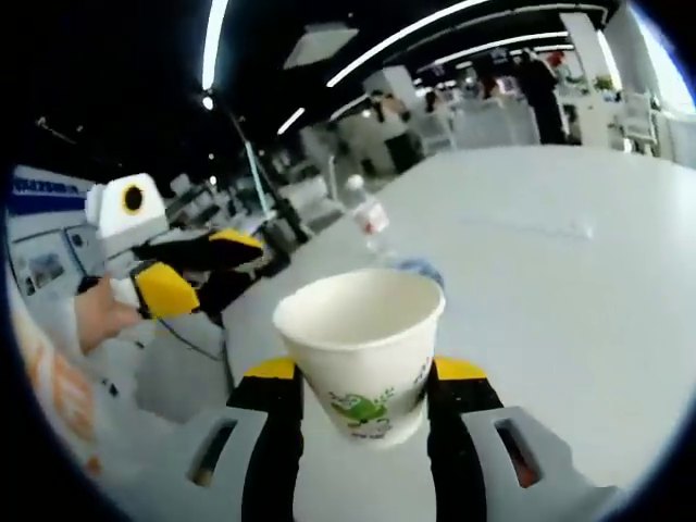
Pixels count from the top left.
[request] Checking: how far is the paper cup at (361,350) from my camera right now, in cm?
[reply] 6.6 cm
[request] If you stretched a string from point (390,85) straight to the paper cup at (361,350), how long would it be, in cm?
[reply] 442.6 cm
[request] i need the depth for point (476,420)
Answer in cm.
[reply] 5.0 cm
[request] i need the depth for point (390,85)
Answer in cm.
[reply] 324.4 cm
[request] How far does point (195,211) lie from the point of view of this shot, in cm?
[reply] 329.4 cm
